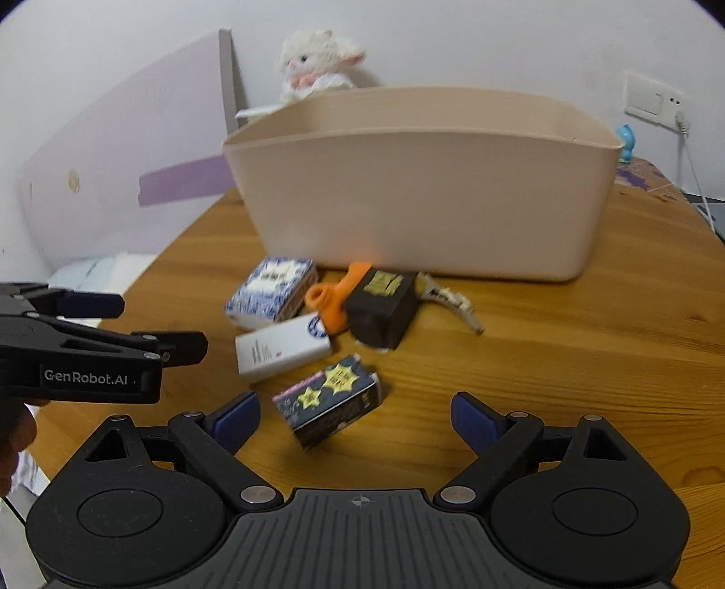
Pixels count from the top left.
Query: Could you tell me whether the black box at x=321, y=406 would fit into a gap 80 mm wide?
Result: Yes
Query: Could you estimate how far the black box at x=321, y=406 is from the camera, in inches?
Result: The black box at x=321, y=406 sits about 6.5 in away.
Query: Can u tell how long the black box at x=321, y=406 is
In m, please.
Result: It measures roughly 0.051 m.
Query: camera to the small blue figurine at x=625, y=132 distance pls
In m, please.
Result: The small blue figurine at x=625, y=132 sits about 0.383 m away.
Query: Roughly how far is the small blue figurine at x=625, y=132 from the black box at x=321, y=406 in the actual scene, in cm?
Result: Best guess: 63.7 cm.
